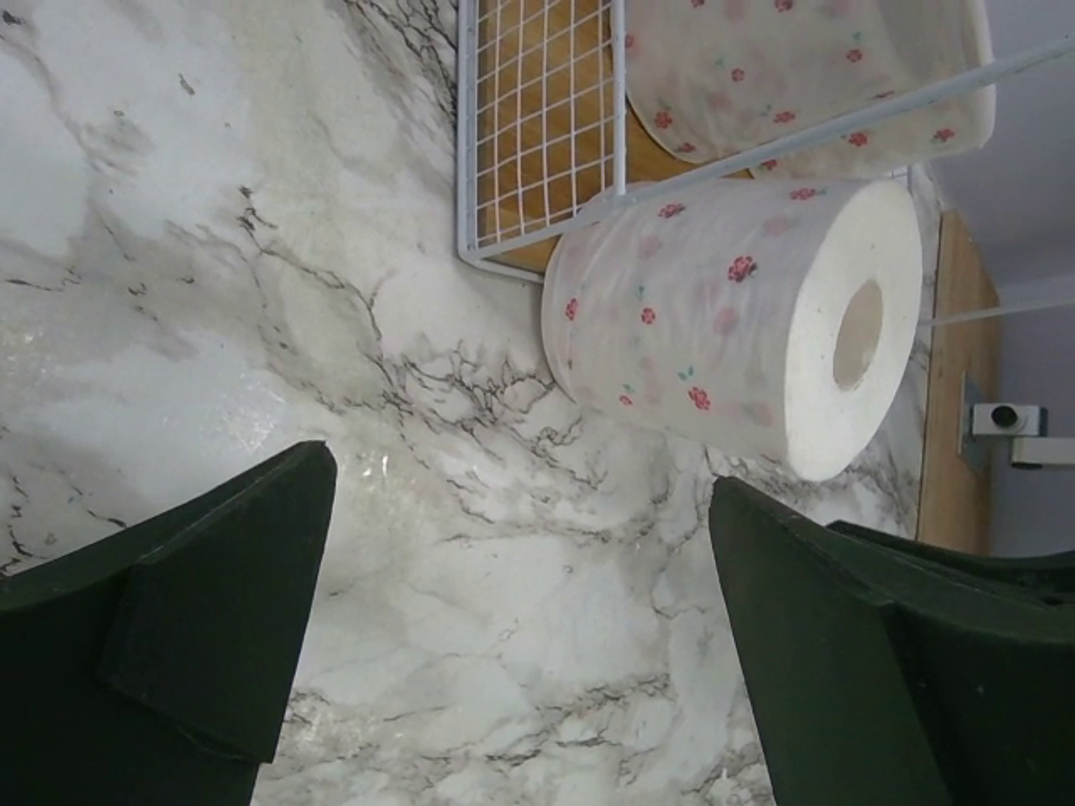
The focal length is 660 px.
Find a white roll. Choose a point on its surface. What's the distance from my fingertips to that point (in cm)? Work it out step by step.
Where the fingertips would meet: pixel (513, 494), depth: about 14.9 cm
White roll: pixel (733, 314), depth: about 21.6 cm
Ahead = object depth - fingertip depth = 21.6 - 14.9 = 6.7 cm
Right of the fingertips: about 6.9 cm
Down from the fingertips: about -5.0 cm
Distance = sqrt(ahead^2 + right^2 + down^2) = sqrt(6.7^2 + 6.9^2 + (-5.0)^2) = 10.8 cm
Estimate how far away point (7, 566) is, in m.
0.164
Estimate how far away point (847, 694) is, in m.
0.081
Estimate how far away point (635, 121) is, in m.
0.327
